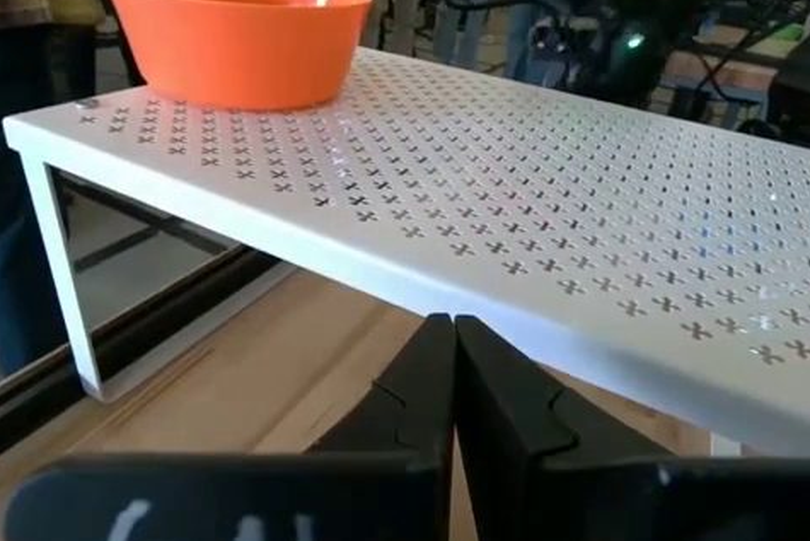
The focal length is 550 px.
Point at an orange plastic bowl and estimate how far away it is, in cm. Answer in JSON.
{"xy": [237, 34], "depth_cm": 22.7}
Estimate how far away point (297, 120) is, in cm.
24.7
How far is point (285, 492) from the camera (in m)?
0.04
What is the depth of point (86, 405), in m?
0.30
